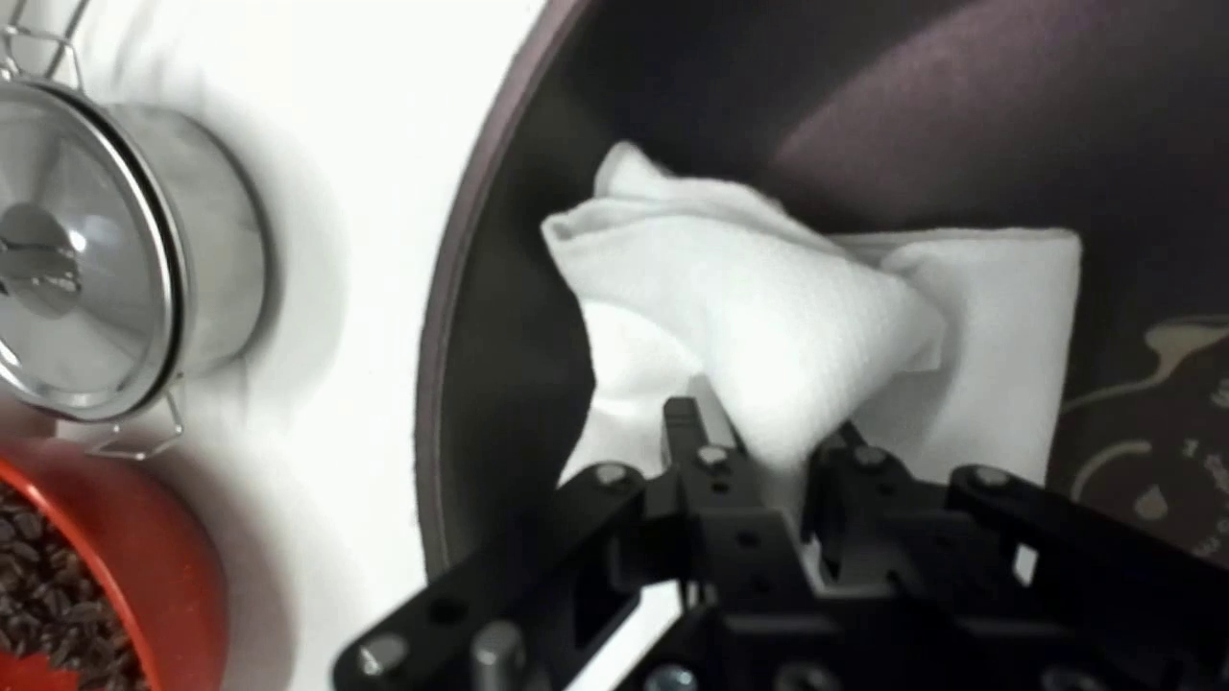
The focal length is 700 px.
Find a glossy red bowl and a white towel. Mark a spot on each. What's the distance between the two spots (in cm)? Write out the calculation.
Glossy red bowl: at (134, 534), depth ≈ 23.8 cm
White towel: at (898, 329), depth ≈ 14.3 cm
Gap in the image plane ≈ 22.9 cm
Depth gap = 23.8 - 14.3 = 9.5 cm
Distance = √(gap in the image plane² + depth gap²) = √(22.9² + 9.5²) = 24.8 cm
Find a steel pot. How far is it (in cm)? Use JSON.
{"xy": [130, 219], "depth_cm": 19.9}
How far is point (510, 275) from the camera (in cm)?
16.1
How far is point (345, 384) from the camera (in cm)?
23.9
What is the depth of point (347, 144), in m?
0.213
